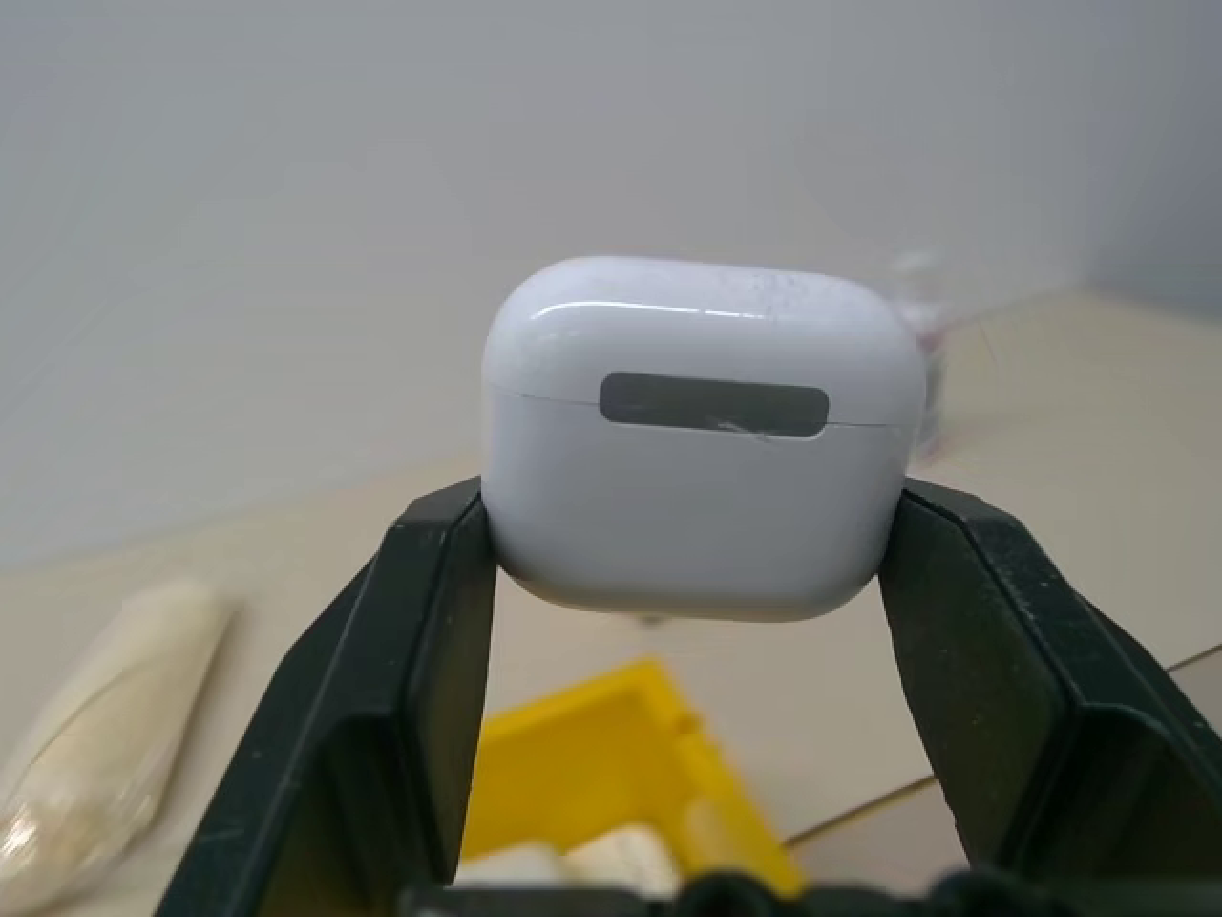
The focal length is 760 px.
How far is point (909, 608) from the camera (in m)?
0.086
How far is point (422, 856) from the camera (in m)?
0.067
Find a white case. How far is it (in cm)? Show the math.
Location: (701, 425)
Endpoints: (484, 422), (905, 456)
Apparent span = √((905 − 484)² + (456 − 422)²) = 422 px
True span ≈ 4.7 cm
Distance from the camera = focal length × true span / apparent span = 760 × 4.7 / 422 = 8.5 cm
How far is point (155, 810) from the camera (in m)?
0.303
